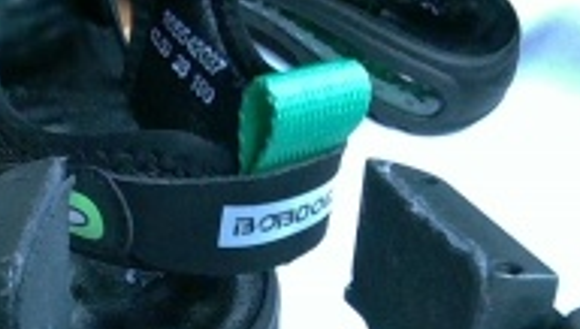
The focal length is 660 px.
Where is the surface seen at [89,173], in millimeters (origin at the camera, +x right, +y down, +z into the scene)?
(-34, 1, 106)

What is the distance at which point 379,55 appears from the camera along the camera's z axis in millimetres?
232

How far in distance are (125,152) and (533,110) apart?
19.2cm

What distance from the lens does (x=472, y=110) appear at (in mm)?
242

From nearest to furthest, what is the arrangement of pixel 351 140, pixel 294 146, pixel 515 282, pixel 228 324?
1. pixel 515 282
2. pixel 294 146
3. pixel 228 324
4. pixel 351 140

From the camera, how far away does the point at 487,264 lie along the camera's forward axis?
0.253 feet

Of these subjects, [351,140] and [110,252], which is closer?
[110,252]

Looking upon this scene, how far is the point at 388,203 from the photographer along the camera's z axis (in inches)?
3.77

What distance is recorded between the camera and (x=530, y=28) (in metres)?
0.305

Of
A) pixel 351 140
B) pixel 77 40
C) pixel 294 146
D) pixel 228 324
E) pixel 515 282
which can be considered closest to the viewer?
pixel 515 282

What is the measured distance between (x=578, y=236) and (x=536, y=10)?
12.8 cm

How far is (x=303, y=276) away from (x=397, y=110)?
2.99 inches

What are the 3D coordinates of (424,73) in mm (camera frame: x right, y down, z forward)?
(43, -30, 231)

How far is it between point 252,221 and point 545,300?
0.049 metres

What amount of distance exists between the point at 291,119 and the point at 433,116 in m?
0.145

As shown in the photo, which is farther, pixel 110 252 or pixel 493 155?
pixel 493 155

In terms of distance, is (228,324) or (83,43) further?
(83,43)

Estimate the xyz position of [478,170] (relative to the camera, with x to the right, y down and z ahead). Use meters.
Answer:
(0.062, 0.002, 0.238)

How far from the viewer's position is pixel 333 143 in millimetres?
99

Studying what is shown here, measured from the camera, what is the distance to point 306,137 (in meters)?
0.106

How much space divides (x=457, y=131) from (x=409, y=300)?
16.5 centimetres

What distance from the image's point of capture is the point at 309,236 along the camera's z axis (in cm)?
10.0

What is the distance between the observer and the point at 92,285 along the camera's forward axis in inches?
5.25
